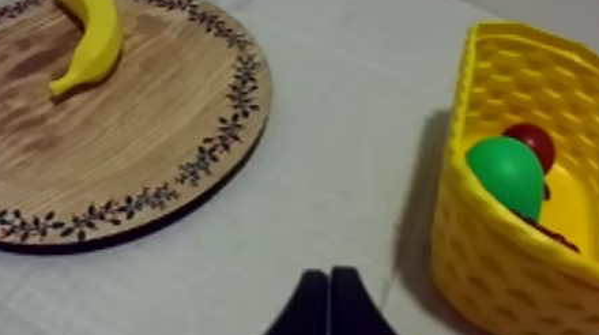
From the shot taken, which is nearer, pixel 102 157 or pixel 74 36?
pixel 102 157

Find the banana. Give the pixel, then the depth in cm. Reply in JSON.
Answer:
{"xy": [89, 33], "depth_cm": 38.6}

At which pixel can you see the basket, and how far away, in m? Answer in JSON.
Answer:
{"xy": [531, 289], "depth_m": 0.247}

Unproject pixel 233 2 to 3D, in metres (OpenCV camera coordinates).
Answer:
(-0.066, -0.161, 0.500)

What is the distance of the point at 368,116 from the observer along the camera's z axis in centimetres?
41.5

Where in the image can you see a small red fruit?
(534, 140)

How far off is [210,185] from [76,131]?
0.367ft

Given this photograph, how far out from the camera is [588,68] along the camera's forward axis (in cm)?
36.4

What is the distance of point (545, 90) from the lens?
39.0 centimetres

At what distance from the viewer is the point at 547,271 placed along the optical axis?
0.231 metres

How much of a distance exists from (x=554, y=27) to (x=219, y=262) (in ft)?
1.630

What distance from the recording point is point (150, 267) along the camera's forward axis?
294 mm

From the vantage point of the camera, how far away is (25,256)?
0.922ft

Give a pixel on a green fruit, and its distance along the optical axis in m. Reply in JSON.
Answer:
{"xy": [507, 176], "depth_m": 0.323}

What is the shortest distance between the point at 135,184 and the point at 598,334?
0.968 feet

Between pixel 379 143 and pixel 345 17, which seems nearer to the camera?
pixel 379 143

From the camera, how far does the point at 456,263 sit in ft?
0.912

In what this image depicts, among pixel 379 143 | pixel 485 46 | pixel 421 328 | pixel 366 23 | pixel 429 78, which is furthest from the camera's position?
pixel 366 23

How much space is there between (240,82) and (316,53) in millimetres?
93

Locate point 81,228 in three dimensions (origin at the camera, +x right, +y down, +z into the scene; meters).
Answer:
(-0.129, 0.035, 0.291)

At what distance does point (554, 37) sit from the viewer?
36.2cm
